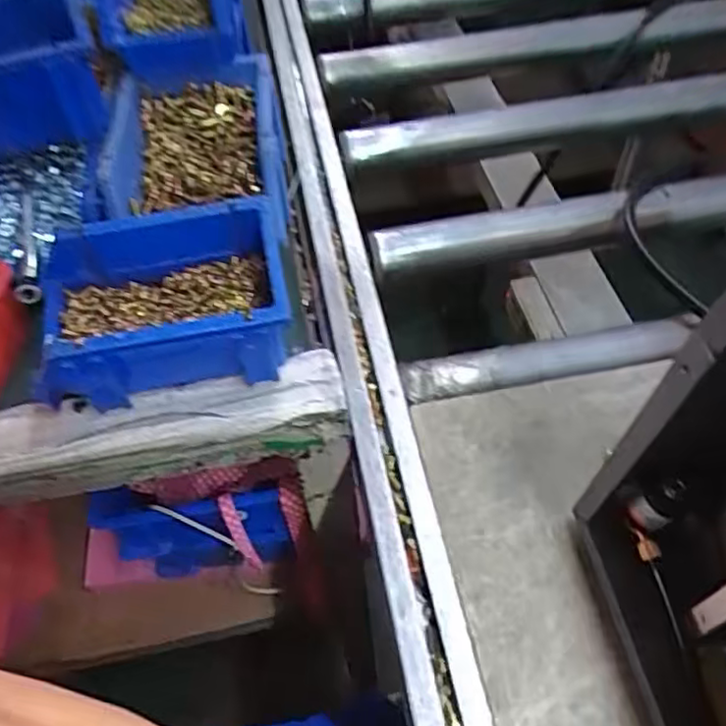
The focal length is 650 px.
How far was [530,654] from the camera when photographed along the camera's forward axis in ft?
1.145

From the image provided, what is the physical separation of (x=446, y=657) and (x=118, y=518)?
0.333 metres

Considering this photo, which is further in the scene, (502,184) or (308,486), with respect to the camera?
(502,184)

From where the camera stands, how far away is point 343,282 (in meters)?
0.528

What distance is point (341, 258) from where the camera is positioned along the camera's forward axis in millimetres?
539

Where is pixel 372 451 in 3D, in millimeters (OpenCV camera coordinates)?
(6, 58, 424)

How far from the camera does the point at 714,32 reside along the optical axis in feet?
2.612

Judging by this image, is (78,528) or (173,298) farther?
(78,528)

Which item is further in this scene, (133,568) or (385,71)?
(385,71)

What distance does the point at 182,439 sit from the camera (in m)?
0.402

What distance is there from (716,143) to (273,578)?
76.6 centimetres

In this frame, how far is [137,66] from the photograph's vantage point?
20.89 inches

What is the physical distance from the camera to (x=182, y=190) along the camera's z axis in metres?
0.492

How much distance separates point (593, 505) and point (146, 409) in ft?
0.916

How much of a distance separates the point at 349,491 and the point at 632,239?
0.347 meters

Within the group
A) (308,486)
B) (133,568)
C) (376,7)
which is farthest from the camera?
(376,7)

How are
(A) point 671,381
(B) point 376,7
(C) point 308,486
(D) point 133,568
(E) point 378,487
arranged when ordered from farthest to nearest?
(B) point 376,7, (D) point 133,568, (C) point 308,486, (E) point 378,487, (A) point 671,381

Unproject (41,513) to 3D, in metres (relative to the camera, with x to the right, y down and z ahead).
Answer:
(-0.320, 0.150, 0.645)

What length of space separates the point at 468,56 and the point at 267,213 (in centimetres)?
51.7

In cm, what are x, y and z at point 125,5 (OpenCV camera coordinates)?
(-21.1, -31.8, 56.9)

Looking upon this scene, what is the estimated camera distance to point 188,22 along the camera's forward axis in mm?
552

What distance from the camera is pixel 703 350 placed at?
9.48 inches

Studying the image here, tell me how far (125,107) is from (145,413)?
27.1 centimetres
